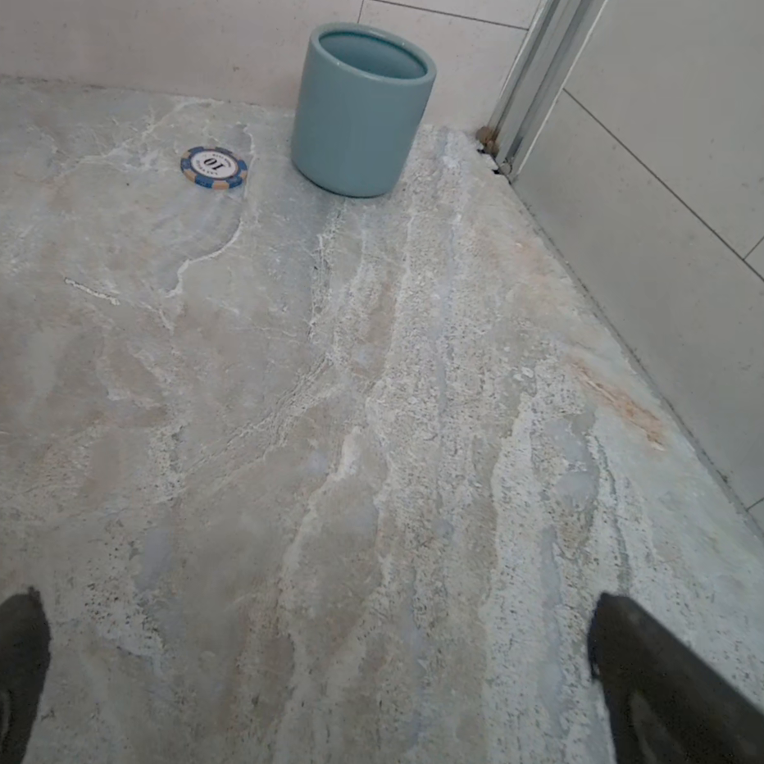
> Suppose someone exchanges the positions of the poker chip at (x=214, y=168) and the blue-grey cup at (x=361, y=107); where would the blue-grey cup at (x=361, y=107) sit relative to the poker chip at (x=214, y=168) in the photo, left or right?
Left.
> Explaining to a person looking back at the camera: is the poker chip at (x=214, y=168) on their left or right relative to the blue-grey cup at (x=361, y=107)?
Right.
